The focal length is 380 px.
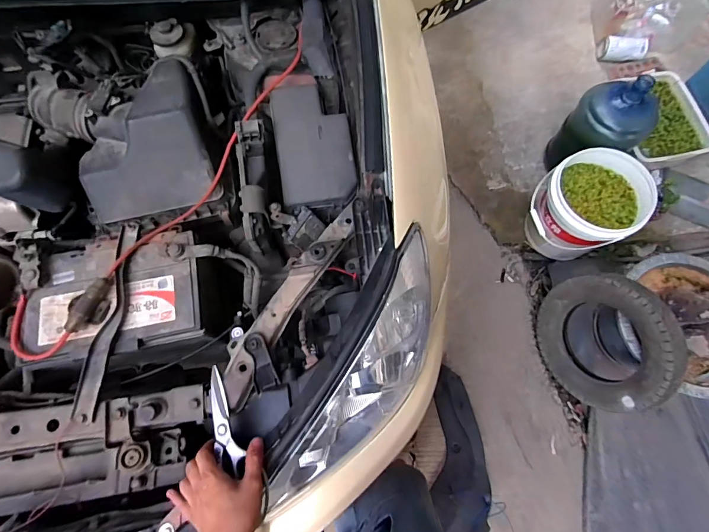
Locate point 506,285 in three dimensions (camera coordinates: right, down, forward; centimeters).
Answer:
(62.7, 7.5, 160.2)

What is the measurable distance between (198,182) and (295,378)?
0.360 metres

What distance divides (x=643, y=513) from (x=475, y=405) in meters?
0.662

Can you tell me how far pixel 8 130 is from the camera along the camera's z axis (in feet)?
2.326

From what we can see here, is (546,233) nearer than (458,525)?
No

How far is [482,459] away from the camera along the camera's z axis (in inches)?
54.15

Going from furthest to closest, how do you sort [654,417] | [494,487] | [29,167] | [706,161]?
[706,161]
[654,417]
[494,487]
[29,167]

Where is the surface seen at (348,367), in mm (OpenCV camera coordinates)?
(-8, 136, 533)

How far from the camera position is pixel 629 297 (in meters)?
1.198

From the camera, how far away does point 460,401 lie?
4.665 ft

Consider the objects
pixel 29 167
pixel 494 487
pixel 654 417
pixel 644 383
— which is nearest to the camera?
pixel 29 167

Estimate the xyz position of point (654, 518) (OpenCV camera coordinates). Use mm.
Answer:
(1037, 865, 1402)

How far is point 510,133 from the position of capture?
178.9 centimetres

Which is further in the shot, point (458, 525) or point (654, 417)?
point (654, 417)

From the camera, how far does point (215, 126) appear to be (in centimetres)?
65.3

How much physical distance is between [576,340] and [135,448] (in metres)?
1.497

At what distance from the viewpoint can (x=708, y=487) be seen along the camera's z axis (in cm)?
146.6

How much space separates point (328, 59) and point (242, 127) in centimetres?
19.4

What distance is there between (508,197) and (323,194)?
1.332 meters

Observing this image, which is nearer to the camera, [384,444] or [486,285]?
[384,444]

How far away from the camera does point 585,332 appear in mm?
1531

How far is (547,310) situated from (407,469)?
0.874 m

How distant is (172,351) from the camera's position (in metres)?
0.762
